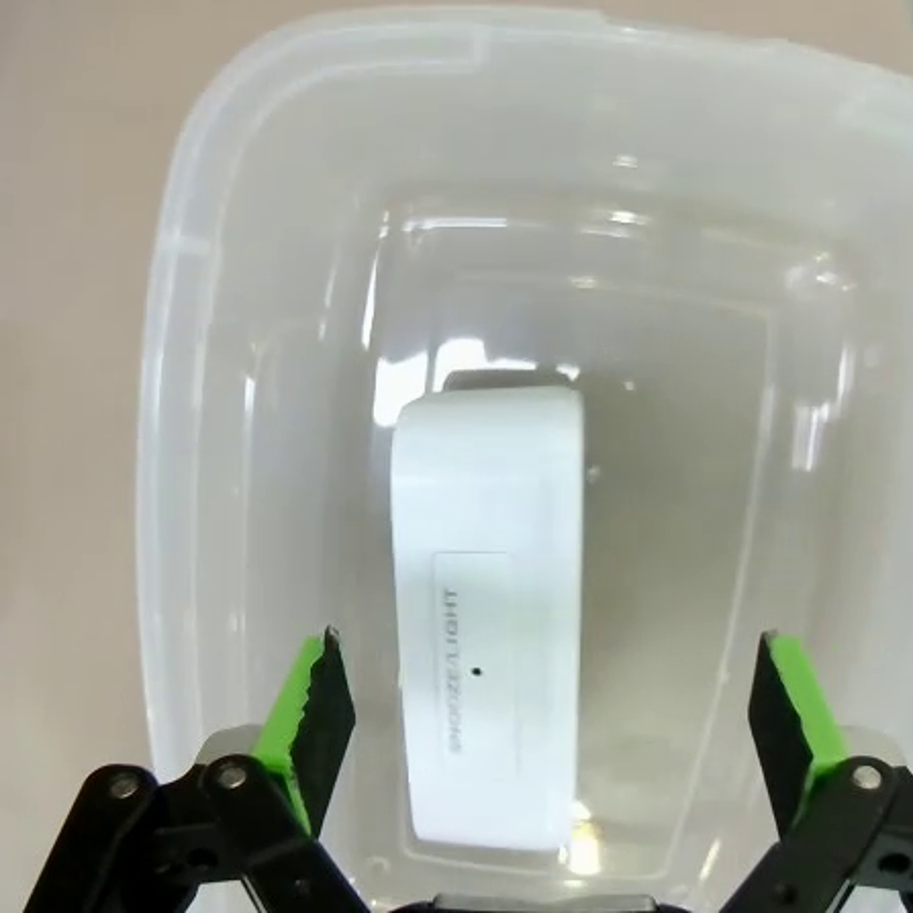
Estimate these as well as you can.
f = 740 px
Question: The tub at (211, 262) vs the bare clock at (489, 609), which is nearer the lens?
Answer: The tub, I think.

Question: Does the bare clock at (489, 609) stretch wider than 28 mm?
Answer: yes

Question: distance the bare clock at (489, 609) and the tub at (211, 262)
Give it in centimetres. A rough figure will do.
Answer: They're about 11 cm apart.

